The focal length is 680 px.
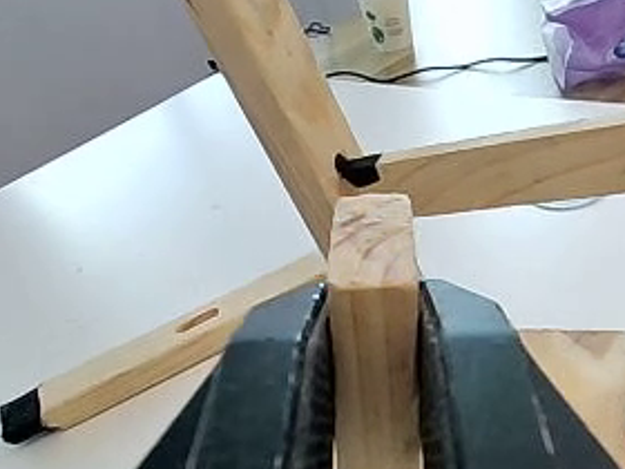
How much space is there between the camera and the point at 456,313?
3.35 inches

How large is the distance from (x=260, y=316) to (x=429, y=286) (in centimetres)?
2.5

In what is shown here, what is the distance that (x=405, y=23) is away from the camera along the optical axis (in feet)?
3.008

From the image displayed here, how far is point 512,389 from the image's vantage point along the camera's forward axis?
69 mm

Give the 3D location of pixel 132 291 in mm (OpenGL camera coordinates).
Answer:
(-147, -47, -569)

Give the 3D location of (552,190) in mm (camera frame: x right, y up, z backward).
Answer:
(73, 13, -202)

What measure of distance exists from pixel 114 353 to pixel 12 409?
0.069 m

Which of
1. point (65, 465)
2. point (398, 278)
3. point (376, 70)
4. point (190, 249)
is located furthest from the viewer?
point (376, 70)

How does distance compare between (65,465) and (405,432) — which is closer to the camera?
(405,432)

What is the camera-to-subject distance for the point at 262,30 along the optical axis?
0.214 m

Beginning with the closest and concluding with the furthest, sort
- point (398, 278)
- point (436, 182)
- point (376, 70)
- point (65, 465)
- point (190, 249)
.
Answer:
point (398, 278) → point (436, 182) → point (65, 465) → point (190, 249) → point (376, 70)

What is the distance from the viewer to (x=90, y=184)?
0.843 meters

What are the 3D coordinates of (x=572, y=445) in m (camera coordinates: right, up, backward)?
(0.025, -0.021, -0.063)

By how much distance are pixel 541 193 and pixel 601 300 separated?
187 millimetres

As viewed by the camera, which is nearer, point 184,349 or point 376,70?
point 184,349

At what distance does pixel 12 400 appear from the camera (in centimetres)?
44.8

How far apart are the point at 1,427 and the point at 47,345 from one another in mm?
87

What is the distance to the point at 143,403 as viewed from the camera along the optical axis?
43.1 cm

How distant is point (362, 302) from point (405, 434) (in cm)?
2.3

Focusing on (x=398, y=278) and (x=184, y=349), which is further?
(x=184, y=349)

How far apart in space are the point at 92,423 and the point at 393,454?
1.224 ft

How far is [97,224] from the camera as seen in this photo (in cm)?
72.6

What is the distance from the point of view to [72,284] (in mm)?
618
